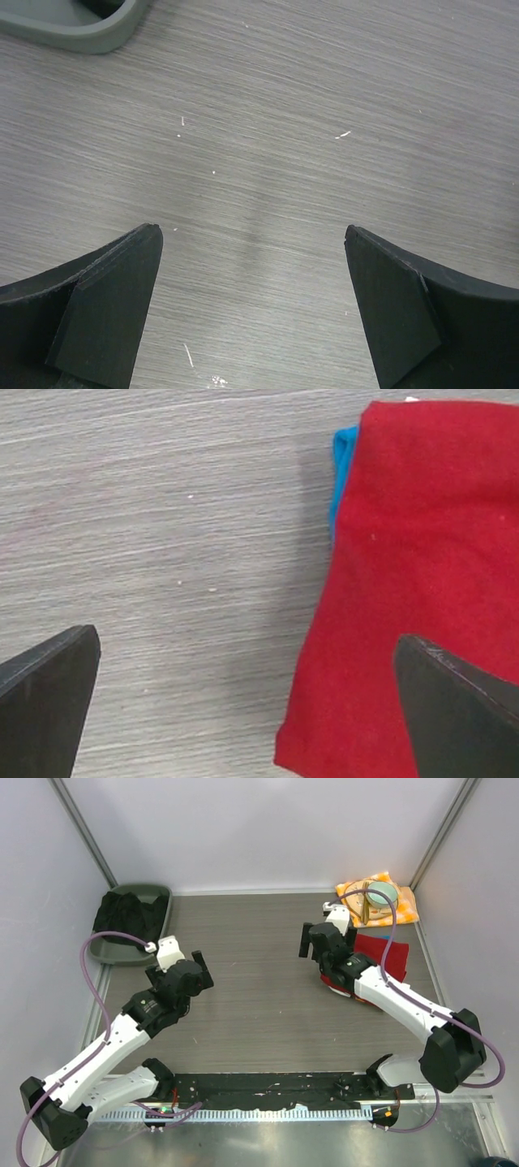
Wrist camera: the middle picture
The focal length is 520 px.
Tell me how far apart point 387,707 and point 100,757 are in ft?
0.588

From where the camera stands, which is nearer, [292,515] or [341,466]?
[341,466]

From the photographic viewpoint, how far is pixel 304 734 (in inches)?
9.01

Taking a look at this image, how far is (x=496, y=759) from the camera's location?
9.0 centimetres

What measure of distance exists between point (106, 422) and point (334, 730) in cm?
25.4

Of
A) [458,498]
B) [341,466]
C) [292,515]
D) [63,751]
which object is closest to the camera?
[63,751]

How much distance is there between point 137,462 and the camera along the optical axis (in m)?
0.347

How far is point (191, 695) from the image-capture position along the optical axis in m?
0.318

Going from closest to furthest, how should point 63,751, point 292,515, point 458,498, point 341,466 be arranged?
point 63,751 < point 458,498 < point 341,466 < point 292,515

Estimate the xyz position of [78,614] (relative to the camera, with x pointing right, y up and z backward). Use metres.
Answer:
(-0.115, -0.020, -0.328)

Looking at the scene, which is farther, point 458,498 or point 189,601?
point 189,601

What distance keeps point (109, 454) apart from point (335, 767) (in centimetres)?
24.6

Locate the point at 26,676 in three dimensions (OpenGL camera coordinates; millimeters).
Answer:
(-48, -19, -105)

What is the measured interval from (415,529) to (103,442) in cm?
21.6

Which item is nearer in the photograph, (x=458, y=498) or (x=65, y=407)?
(x=458, y=498)

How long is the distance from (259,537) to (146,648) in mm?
101

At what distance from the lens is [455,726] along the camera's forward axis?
10.7cm

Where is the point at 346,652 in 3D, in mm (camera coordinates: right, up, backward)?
(38, -31, -231)

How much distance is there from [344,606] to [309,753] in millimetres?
69

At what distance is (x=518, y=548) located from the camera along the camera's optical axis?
244 millimetres

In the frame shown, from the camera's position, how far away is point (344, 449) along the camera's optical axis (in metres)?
0.318

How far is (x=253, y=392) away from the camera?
1.168 feet

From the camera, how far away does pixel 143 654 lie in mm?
323
